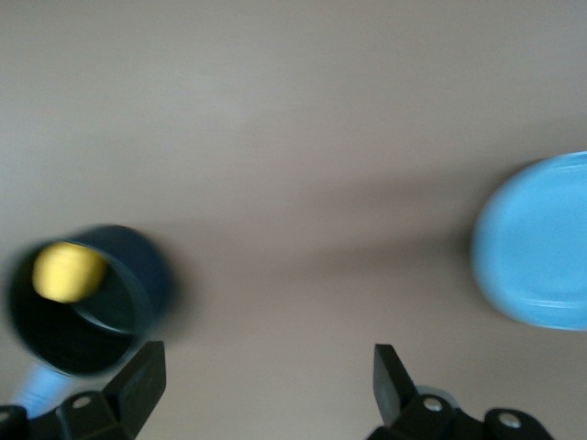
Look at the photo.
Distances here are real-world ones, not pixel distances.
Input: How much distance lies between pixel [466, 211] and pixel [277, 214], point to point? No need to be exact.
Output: 21 cm
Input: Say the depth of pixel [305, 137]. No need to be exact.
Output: 40 cm
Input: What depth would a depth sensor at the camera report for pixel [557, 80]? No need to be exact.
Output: 35 cm
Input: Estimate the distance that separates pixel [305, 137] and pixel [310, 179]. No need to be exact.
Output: 5 cm
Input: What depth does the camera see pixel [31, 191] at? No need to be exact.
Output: 45 cm
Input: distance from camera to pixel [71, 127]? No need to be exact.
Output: 43 cm
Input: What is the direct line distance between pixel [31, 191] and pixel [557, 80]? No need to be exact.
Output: 62 cm
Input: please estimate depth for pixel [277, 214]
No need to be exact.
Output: 42 cm
